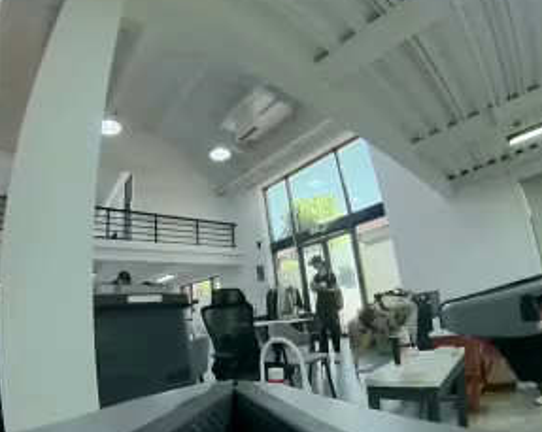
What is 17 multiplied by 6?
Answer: It is 102.
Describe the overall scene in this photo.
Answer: This is a bright, high-ceilinged indoor space with white walls, tall windows and an upper level with a railing. There are tables and chairs around the room, including a black office chair. One person stands near the glass doors while another bends over nearby.
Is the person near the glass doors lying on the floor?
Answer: No, the person near the glass doors is standing up.
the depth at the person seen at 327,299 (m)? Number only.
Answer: 3.94
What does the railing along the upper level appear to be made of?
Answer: It appears to be made of dark metal.
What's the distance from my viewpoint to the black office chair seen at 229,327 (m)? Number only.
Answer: 2.26
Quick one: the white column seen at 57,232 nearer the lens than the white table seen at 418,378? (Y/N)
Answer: Y
